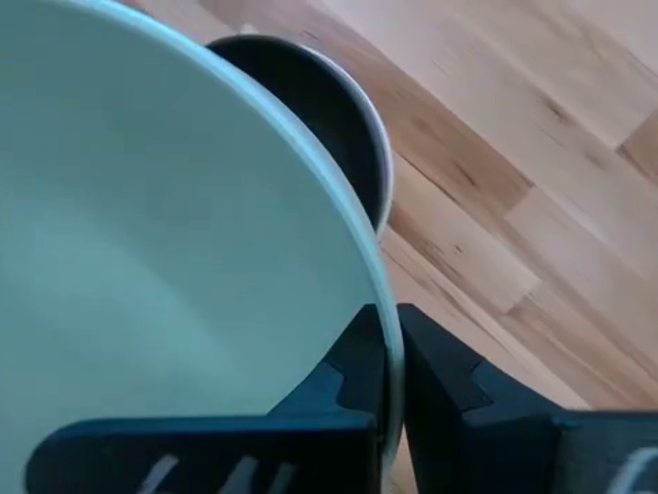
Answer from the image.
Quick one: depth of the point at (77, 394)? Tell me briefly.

14.2 centimetres.

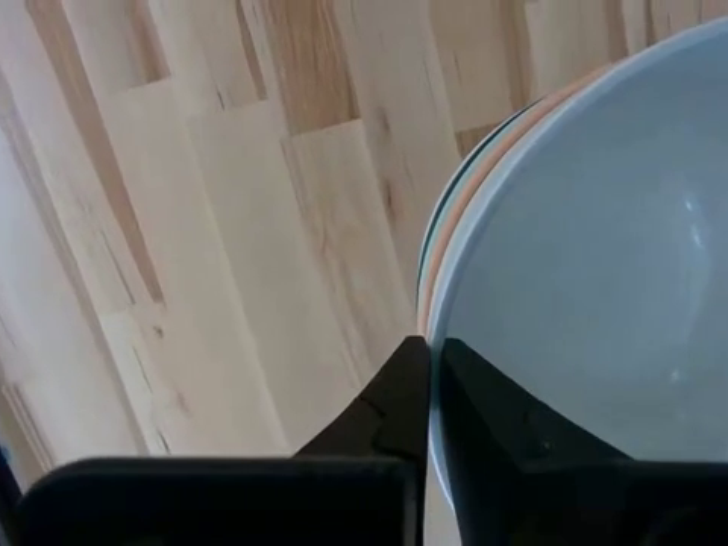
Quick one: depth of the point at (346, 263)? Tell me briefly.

26.9 centimetres.

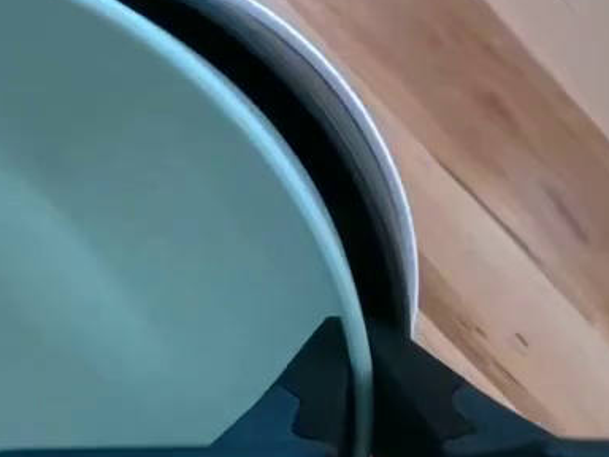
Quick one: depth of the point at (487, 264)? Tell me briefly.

19.1 centimetres.

